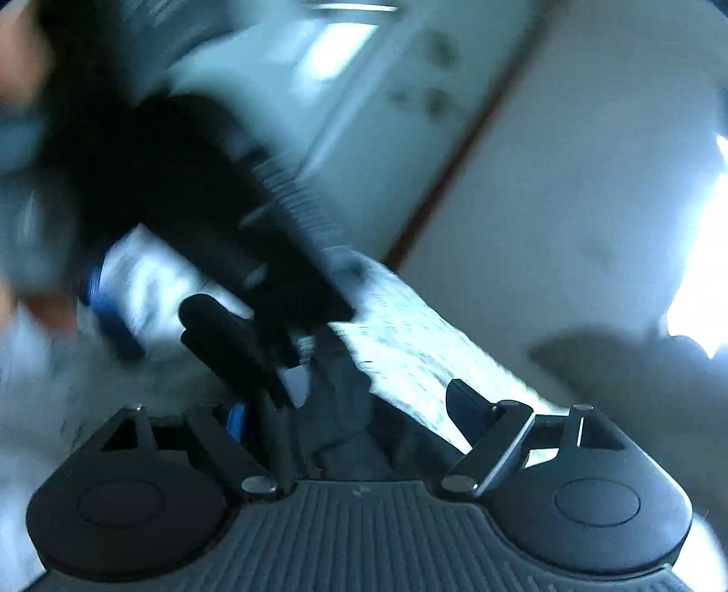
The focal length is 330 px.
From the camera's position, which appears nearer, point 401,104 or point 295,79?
point 295,79

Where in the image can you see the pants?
(346,410)

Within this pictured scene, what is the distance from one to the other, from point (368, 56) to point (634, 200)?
1.184 metres

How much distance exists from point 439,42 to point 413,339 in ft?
3.465

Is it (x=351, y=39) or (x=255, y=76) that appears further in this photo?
(x=351, y=39)

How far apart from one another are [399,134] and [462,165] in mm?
521

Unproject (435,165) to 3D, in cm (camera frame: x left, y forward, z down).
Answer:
(-33.9, 138.1, -62.0)

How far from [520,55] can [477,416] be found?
1950 mm

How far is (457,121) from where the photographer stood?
50.49 inches

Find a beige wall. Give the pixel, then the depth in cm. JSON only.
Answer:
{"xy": [569, 205], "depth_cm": 118.9}

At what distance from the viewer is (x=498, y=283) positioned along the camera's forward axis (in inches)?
53.29

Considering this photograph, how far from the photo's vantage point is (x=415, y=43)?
82.0 cm

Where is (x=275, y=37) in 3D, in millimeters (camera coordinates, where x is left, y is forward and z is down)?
(179, 552, -585)

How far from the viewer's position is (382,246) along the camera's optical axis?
58.92 inches

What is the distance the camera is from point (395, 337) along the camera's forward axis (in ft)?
1.373

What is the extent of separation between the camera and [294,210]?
0.103 m

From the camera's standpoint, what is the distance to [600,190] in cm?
110.9

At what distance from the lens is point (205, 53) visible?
1.578 ft

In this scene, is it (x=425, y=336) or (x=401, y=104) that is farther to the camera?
(x=401, y=104)
